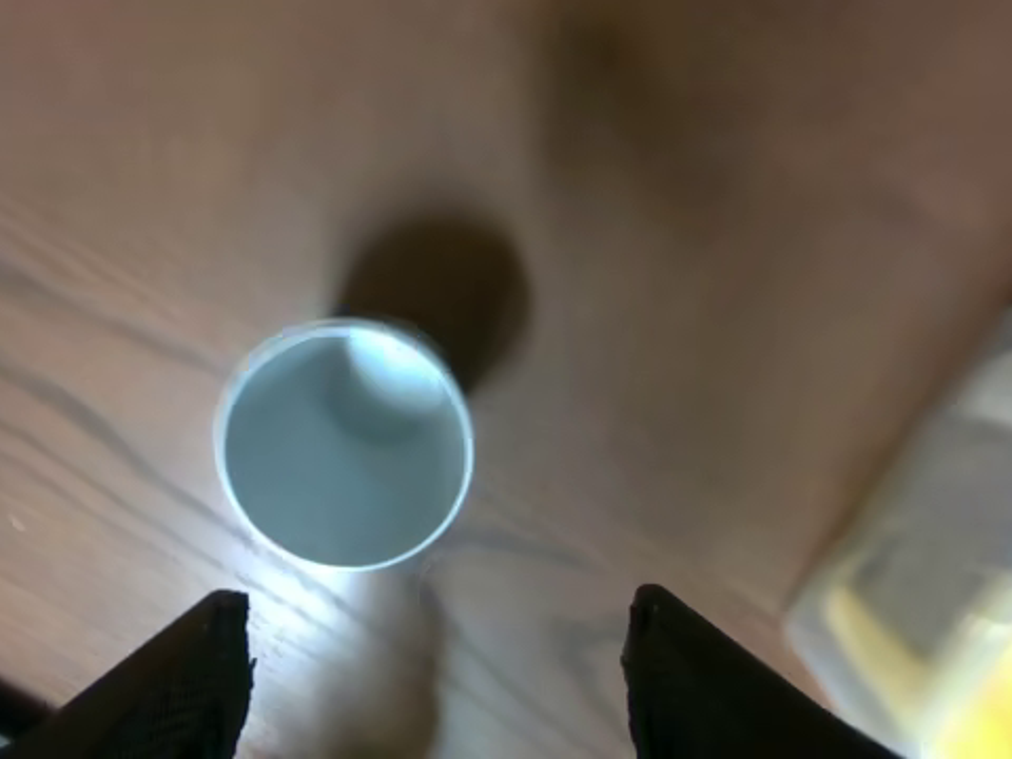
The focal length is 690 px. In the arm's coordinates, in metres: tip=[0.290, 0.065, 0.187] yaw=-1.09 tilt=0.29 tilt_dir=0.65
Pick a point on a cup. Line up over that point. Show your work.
Cup: at (344, 431)
Where the gripper would land: (443, 382)
Gap right in the picture ≈ -0.042 m
Gap up in the picture ≈ -0.022 m
Picture right, in the arm's axes = (cos(yaw), sin(yaw)) = (cos(-1.09), sin(-1.09)) = (0.462, -0.887)
Picture up, in the arm's axes = (-sin(yaw), cos(yaw)) = (0.887, 0.462)
Move = gap right × picture right + gap up × picture up = -0.042 × (0.462, -0.887) + (-0.022) × (0.887, 0.462) = (-0.039, 0.027) m
New position = tip + move = (0.290, 0.065) + (-0.039, 0.027) = (0.251, 0.092) m
Distance to move = √((-0.039)² + 0.027²) = 0.047 m
Lined up before moving (within 0.02 m)? 0.047 ≥ 0.02, so no
